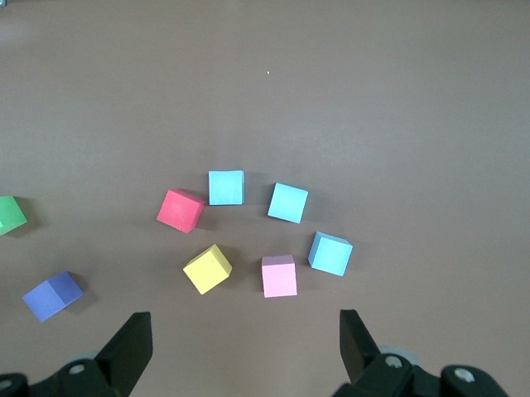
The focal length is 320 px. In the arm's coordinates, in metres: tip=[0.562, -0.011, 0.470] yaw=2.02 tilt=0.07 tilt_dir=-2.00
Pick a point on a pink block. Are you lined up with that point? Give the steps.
Pink block: pixel (180, 210)
Where the gripper would land: (269, 214)
Gap right in the image ≈ -0.158 m
Gap up in the image ≈ 0.015 m
Image right, in the arm's axes = (cos(yaw), sin(yaw)) = (cos(2.02), sin(2.02)) = (-0.434, 0.901)
Image up, in the arm's axes = (-sin(yaw), cos(yaw)) = (-0.901, -0.434)
Move = gap right · image right + gap up · image up = -0.158 · (-0.434, 0.901) + 0.015 · (-0.901, -0.434) = (0.055, -0.149) m
Target = tip + move = (0.562, -0.011) + (0.055, -0.149) = (0.617, -0.160) m
Distance to move = √(0.055² + (-0.149)²) = 0.159 m
Lined up (within 0.02 m)? 0.159 ≥ 0.02, so no
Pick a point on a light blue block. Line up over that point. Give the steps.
Light blue block: pixel (287, 203)
Where the gripper would land: (269, 214)
Gap right in the image ≈ 0.034 m
Gap up in the image ≈ 0.027 m
Image right, in the arm's axes = (cos(yaw), sin(yaw)) = (cos(2.02), sin(2.02)) = (-0.434, 0.901)
Image up, in the arm's axes = (-sin(yaw), cos(yaw)) = (-0.901, -0.434)
Move = gap right · image right + gap up · image up = 0.034 · (-0.434, 0.901) + 0.027 · (-0.901, -0.434) = (-0.039, 0.019) m
Target = tip + move = (0.562, -0.011) + (-0.039, 0.019) = (0.523, 0.008) m
Distance to move = √((-0.039)² + 0.019²) = 0.043 m
Already lined up (within 0.02 m)? 0.043 ≥ 0.02, so no
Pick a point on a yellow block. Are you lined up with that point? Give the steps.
Yellow block: pixel (209, 268)
Where the gripper would land: (269, 214)
Gap right in the image ≈ -0.109 m
Gap up in the image ≈ -0.091 m
Image right, in the arm's axes = (cos(yaw), sin(yaw)) = (cos(2.02), sin(2.02)) = (-0.434, 0.901)
Image up, in the arm's axes = (-sin(yaw), cos(yaw)) = (-0.901, -0.434)
Move = gap right · image right + gap up · image up = -0.109 · (-0.434, 0.901) + (-0.091) · (-0.901, -0.434) = (0.129, -0.059) m
Target = tip + move = (0.562, -0.011) + (0.129, -0.059) = (0.691, -0.070) m
Distance to move = √(0.129² + (-0.059)²) = 0.142 m
Lined up (within 0.02 m)? 0.142 ≥ 0.02, so no
